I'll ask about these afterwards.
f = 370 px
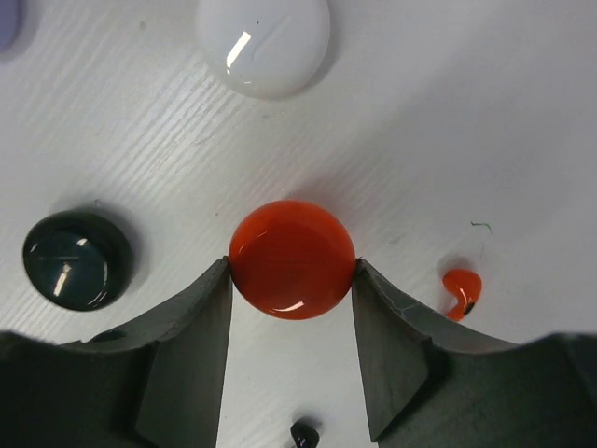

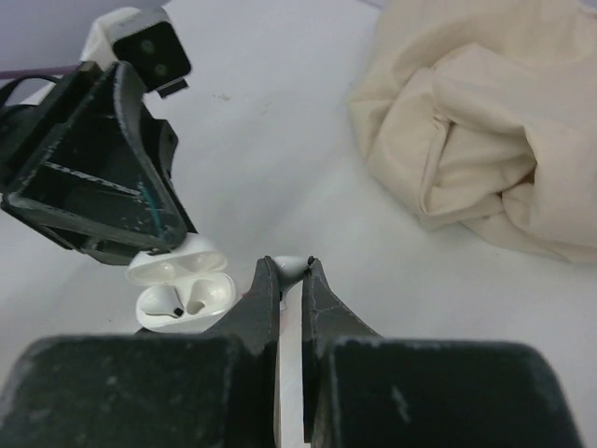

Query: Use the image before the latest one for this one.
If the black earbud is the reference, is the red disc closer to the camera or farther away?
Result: Closer.
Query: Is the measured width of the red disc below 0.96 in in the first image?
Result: Nope.
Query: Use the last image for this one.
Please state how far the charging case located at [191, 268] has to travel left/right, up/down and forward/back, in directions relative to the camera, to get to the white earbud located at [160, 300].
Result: 0.5 in left / 0.6 in down / 0.2 in back.
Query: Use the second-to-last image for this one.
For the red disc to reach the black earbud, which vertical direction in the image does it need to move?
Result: Down.
